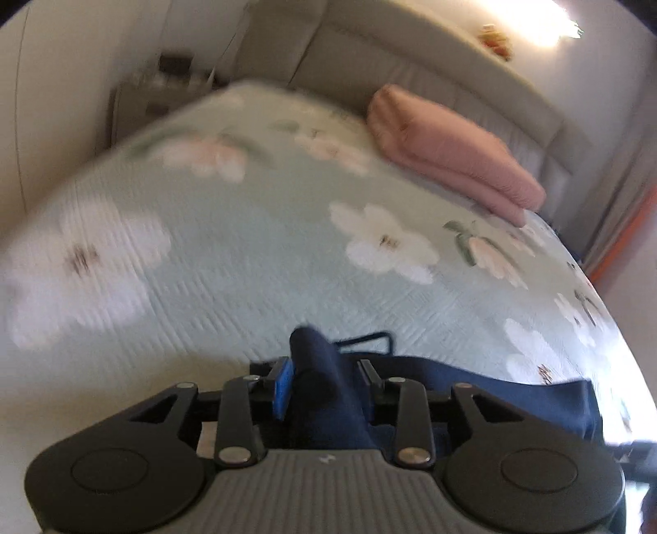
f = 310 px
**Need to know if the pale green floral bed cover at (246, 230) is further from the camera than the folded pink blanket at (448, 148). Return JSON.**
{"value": false}

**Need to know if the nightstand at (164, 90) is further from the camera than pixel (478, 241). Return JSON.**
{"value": true}

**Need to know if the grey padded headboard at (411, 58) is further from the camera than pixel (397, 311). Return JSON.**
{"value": true}

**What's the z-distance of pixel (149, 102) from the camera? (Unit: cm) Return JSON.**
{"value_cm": 101.4}

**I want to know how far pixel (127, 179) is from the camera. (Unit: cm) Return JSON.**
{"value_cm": 35.0}

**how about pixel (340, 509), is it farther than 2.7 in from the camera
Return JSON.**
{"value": false}

